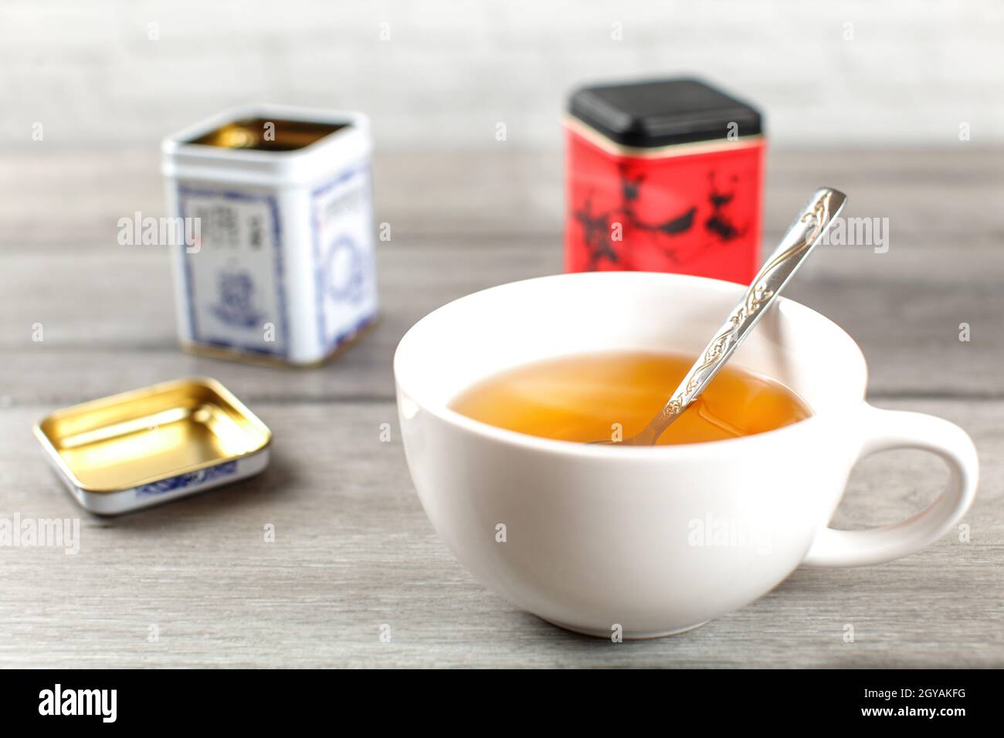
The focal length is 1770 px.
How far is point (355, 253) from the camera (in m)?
0.598
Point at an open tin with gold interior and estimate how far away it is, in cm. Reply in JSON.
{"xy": [154, 445], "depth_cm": 52.1}
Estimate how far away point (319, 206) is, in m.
0.575
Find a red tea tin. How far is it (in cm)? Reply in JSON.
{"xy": [663, 180], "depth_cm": 57.9}
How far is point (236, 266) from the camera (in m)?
0.579
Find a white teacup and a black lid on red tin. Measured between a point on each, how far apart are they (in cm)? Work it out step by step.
White teacup: at (666, 493), depth ≈ 39.0 cm
Black lid on red tin: at (663, 113), depth ≈ 57.8 cm
Offset across the image ≈ 11.2 cm
Depth offset = 57.8 - 39.0 = 18.8 cm
Distance = √(offset across the image² + depth offset²) = √(11.2² + 18.8²) = 21.9 cm
